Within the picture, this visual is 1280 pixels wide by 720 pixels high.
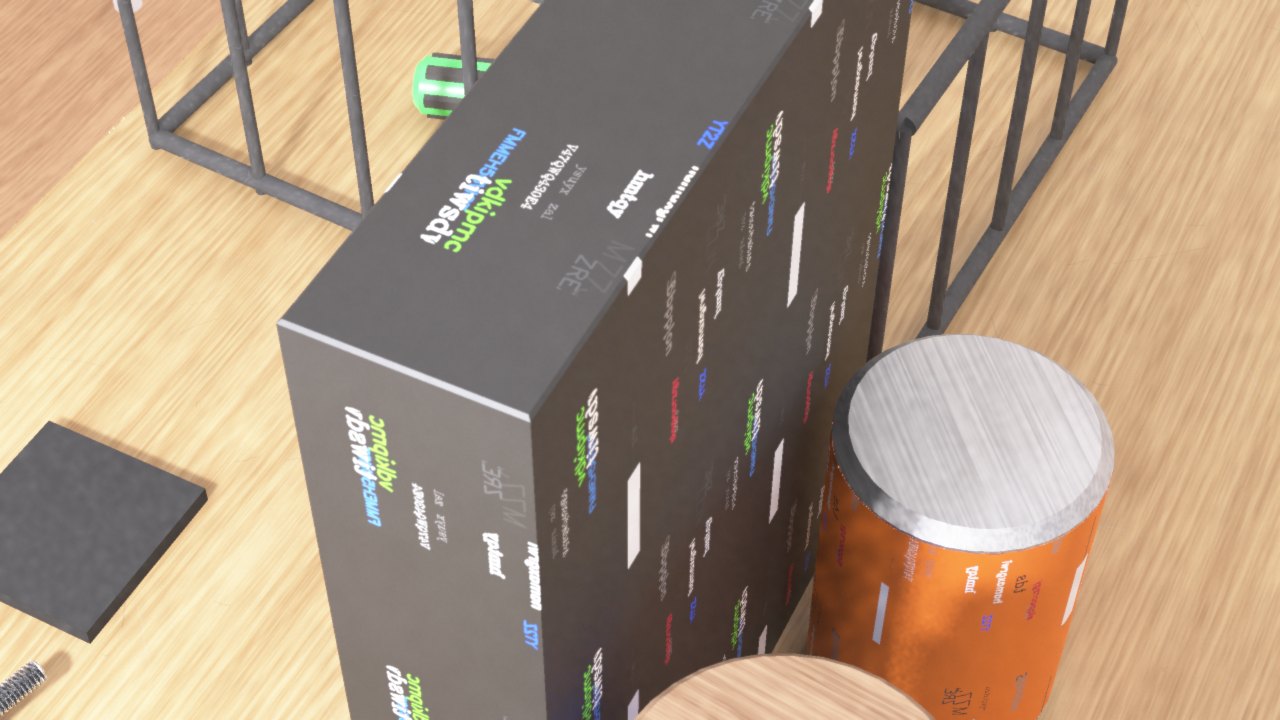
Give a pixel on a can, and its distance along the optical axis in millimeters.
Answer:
[959, 523], 521 millimeters

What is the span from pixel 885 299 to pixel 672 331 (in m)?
0.219

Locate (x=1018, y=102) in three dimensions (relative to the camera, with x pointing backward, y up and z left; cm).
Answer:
(-68.9, 8.6, -12.6)

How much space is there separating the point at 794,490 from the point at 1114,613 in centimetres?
12.7

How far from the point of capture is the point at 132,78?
81.09 inches

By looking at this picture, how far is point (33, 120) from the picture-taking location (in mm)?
2018

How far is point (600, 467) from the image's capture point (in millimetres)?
400

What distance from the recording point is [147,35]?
2104 millimetres

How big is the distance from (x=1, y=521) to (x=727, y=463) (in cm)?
27.2

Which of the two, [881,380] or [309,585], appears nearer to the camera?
[881,380]

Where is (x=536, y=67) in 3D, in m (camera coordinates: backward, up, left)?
(-0.414, 0.059, 0.021)

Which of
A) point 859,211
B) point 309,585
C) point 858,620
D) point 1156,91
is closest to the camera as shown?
point 859,211

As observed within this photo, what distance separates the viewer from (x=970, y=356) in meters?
0.558

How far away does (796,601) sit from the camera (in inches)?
24.91

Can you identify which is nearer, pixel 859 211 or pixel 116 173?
pixel 859 211

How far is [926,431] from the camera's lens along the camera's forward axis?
0.541 meters

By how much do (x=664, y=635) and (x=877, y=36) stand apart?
15.0 centimetres

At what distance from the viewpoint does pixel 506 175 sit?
394mm
